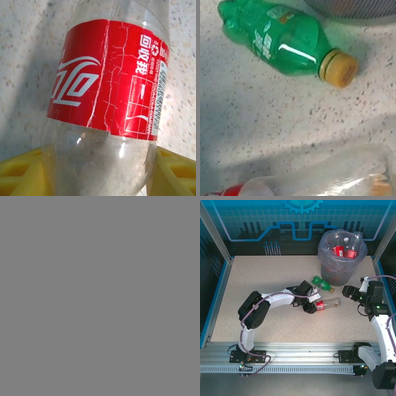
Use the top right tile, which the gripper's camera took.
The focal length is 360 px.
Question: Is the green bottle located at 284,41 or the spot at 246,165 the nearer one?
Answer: the green bottle located at 284,41

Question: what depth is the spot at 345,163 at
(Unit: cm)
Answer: approx. 28.5 centimetres

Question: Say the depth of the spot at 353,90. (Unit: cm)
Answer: approx. 32.8 centimetres

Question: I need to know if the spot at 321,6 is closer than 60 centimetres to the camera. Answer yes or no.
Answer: yes

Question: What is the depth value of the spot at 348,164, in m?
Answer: approx. 0.282 metres

